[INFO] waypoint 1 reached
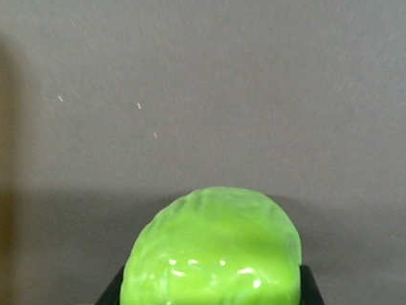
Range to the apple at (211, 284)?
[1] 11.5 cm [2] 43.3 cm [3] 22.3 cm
[1] 11.5 cm
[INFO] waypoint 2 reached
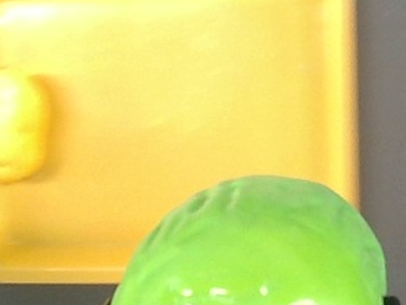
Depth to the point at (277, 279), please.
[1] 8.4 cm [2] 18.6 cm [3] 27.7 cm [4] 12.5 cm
[4] 12.5 cm
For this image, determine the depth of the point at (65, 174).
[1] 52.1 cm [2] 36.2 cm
[1] 52.1 cm
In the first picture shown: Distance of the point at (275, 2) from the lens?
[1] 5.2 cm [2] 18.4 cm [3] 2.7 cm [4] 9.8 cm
[2] 18.4 cm
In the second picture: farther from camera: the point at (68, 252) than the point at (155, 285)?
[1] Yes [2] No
[1] Yes
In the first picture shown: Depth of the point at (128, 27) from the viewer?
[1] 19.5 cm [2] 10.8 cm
[1] 19.5 cm
